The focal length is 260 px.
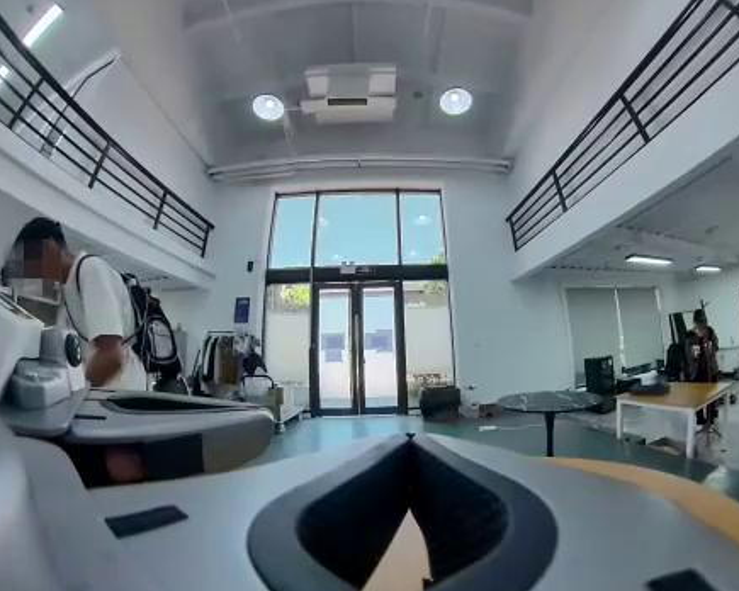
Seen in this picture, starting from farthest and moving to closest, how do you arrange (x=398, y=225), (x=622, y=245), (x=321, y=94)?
(x=398, y=225)
(x=321, y=94)
(x=622, y=245)

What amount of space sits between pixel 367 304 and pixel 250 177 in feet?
10.991

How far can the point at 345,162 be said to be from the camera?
14.678 feet

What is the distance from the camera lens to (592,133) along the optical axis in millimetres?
2031

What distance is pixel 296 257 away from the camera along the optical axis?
186.86 inches

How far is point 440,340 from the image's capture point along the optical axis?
4.250 meters

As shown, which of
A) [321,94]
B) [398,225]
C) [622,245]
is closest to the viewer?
[622,245]

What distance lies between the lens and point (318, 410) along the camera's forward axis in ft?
13.451

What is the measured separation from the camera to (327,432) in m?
3.325

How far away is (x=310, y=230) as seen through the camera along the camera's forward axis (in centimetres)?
485.7

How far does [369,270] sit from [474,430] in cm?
309.5

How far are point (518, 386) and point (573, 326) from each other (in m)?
1.660

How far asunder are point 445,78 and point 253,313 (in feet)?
17.019

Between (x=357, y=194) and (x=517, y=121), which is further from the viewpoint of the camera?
(x=357, y=194)

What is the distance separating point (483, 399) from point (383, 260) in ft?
9.826

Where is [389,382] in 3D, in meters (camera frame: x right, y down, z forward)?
(0.320, 1.479, 4.168)

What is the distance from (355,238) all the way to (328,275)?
34.04 inches

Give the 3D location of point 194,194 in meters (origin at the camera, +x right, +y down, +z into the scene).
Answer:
(-3.289, -1.880, 4.320)

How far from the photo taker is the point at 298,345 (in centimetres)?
439.0

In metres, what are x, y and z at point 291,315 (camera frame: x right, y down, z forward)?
(-1.383, 0.335, 4.520)

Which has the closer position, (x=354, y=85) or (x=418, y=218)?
(x=354, y=85)

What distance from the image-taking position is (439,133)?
4.593 metres
